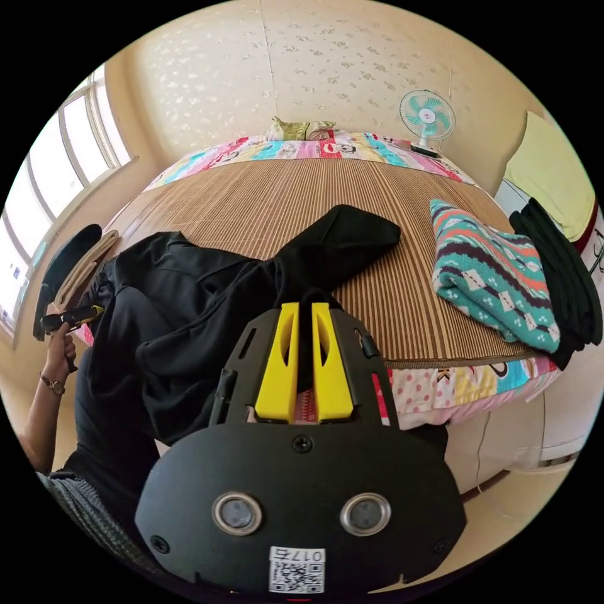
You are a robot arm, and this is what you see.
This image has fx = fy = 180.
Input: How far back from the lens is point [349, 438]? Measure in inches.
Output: 1.8
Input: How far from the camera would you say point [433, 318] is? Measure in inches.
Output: 10.8
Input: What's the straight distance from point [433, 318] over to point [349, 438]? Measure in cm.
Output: 32.9
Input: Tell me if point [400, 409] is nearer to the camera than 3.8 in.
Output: no
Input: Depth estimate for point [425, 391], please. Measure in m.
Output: 0.218
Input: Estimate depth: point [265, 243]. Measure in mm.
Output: 395
